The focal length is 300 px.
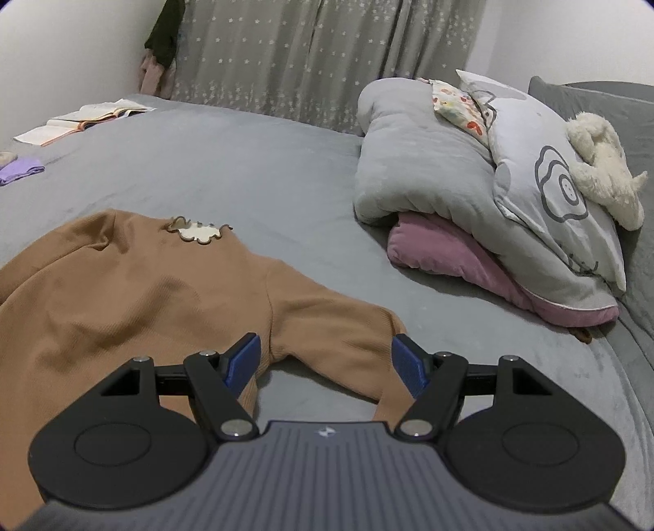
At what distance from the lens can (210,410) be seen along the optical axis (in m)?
0.06

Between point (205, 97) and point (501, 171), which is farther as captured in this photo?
point (205, 97)

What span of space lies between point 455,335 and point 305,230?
28.3 centimetres

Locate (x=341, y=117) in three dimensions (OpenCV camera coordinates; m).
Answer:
(0.095, -1.196, 2.172)

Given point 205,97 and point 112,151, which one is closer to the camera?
point 112,151

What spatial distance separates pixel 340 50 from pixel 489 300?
7.182 feet

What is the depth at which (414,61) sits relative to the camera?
1.91 meters

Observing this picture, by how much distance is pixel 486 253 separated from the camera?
0.42 m

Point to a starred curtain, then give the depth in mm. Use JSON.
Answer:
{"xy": [311, 57], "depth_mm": 1877}

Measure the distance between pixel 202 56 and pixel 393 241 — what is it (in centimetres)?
239.9

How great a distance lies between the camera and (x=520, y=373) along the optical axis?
7.7cm

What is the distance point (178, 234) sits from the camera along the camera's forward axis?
37.1cm

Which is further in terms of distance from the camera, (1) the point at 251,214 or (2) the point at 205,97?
(2) the point at 205,97

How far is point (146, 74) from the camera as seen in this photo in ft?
5.49

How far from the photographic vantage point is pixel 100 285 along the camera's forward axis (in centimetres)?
26.4

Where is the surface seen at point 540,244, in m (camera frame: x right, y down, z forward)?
(0.312, -0.038, 0.373)

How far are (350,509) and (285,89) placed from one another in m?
2.46

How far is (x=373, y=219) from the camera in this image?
51.7 cm
